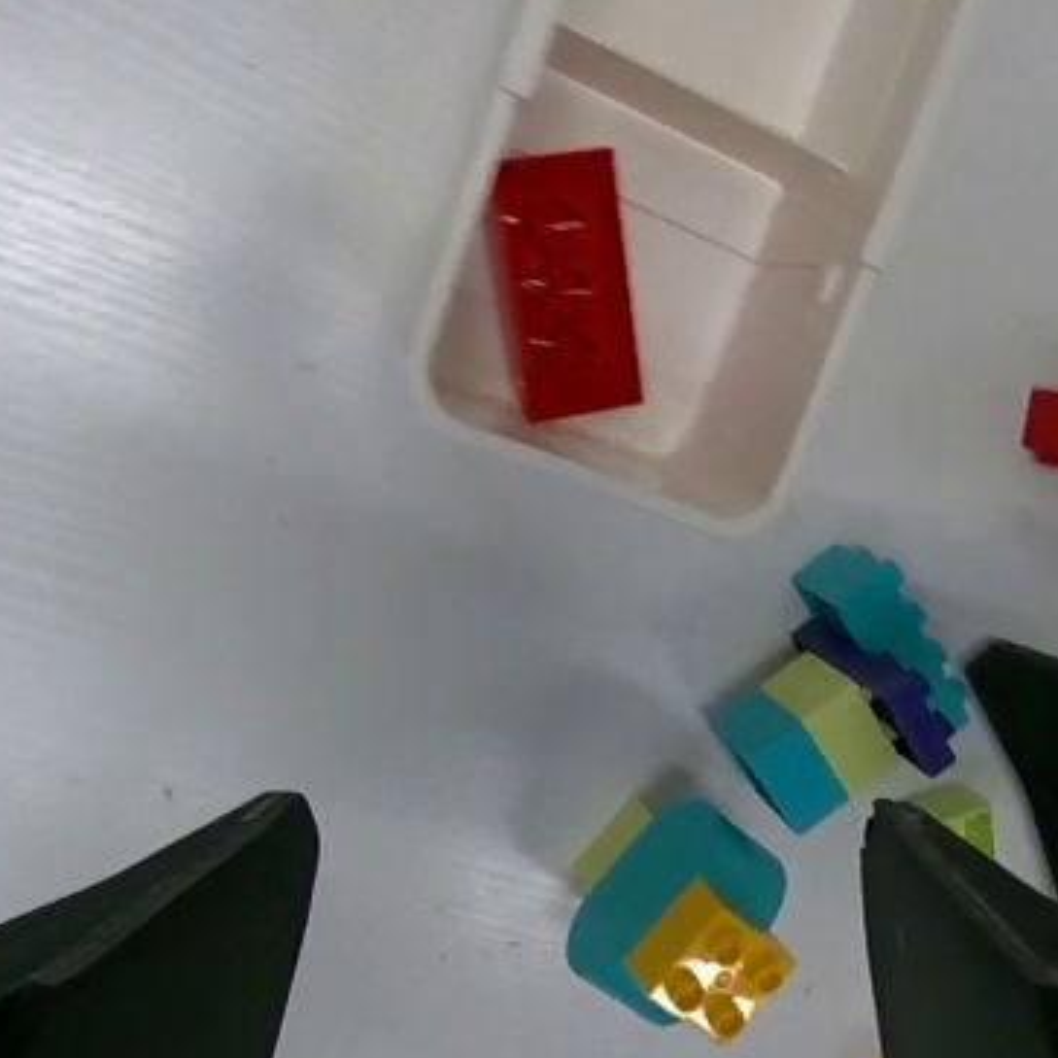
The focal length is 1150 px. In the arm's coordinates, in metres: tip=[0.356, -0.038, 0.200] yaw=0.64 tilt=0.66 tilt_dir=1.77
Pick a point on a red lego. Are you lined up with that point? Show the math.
Red lego: at (561, 255)
Where the gripper would land, going straight down: (383, 567)
Offset right in the picture ~ 0.044 m
Offset up in the picture ~ 0.082 m
Picture right, in the arm's axes = (cos(yaw), sin(yaw)) = (cos(0.64), sin(0.64)) = (0.802, 0.597)
Picture up, in the arm's axes = (-sin(yaw), cos(yaw)) = (-0.597, 0.802)
Move = offset right * picture right + offset up * picture up = 0.044 * (0.802, 0.597) + 0.082 * (-0.597, 0.802) = (-0.014, 0.092) m
Goal = tip + move = (0.356, -0.038) + (-0.014, 0.092) = (0.342, 0.054) m
Distance to move = sqrt((-0.014)**2 + 0.092**2) = 0.093 m
Lined up (within 0.02 m)? 0.093 >= 0.02, so no
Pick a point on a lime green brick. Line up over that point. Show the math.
Lime green brick: at (832, 706)
Where the gripper would land, going straight down: (383, 567)
Offset right in the picture ~ 0.118 m
Offset up in the picture ~ -0.037 m
Picture right, in the arm's axes = (cos(yaw), sin(yaw)) = (cos(0.64), sin(0.64)) = (0.802, 0.597)
Picture up, in the arm's axes = (-sin(yaw), cos(yaw)) = (-0.597, 0.802)
Move = offset right * picture right + offset up * picture up = 0.118 * (0.802, 0.597) + (-0.037) * (-0.597, 0.802) = (0.117, 0.041) m
Goal = tip + move = (0.356, -0.038) + (0.117, 0.041) = (0.473, 0.003) m
Distance to move = sqrt(0.117**2 + 0.041**2) = 0.124 m
Lined up to begin with (within 0.02 m)? 0.124 >= 0.02, so no
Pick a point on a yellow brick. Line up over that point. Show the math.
Yellow brick: at (703, 963)
Where the gripper would land, going straight down: (383, 567)
Offset right in the picture ~ 0.070 m
Offset up in the picture ~ -0.096 m
Picture right, in the arm's axes = (cos(yaw), sin(yaw)) = (cos(0.64), sin(0.64)) = (0.802, 0.597)
Picture up, in the arm's axes = (-sin(yaw), cos(yaw)) = (-0.597, 0.802)
Move = offset right * picture right + offset up * picture up = 0.070 * (0.802, 0.597) + (-0.096) * (-0.597, 0.802) = (0.113, -0.035) m
Goal = tip + move = (0.356, -0.038) + (0.113, -0.035) = (0.469, -0.073) m
Distance to move = sqrt(0.113**2 + (-0.035)**2) = 0.118 m
Lined up to begin with (within 0.02 m)? 0.118 >= 0.02, so no
